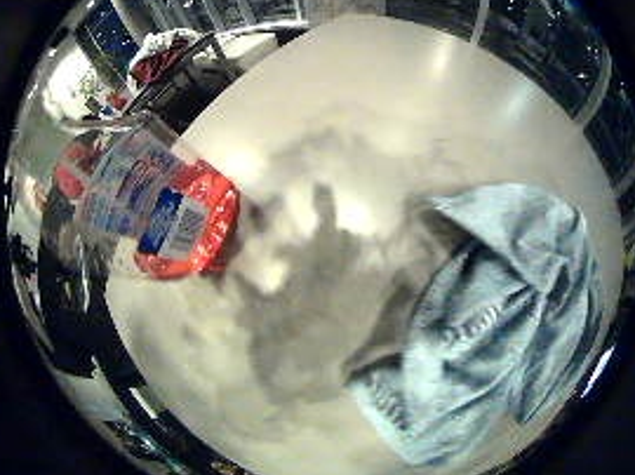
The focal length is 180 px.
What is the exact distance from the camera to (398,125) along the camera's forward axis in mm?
158

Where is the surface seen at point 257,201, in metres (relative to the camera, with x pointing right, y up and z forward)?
(-0.061, 0.035, 0.171)

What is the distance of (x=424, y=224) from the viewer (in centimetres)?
13.8

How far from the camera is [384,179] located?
5.95 inches

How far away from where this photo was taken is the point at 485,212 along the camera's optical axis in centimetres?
9.3

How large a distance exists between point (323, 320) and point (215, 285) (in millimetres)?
110

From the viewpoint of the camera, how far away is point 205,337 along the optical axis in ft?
0.506

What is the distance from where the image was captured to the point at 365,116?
0.167m

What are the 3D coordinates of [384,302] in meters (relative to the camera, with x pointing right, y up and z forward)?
(0.052, -0.053, 0.134)

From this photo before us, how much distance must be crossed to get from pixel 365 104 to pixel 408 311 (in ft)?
0.735

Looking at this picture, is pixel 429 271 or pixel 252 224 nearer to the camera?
pixel 429 271

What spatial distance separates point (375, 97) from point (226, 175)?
20.8 cm

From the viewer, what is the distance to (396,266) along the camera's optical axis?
137 mm

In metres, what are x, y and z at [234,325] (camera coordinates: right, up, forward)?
(-0.078, -0.086, 0.152)

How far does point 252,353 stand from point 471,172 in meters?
0.277

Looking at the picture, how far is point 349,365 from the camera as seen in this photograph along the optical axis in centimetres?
12.8

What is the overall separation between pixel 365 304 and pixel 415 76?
0.307m

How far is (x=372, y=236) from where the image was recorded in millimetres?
145

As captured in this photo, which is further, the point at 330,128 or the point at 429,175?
the point at 330,128

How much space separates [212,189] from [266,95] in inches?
7.19

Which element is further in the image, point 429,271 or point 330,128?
point 330,128
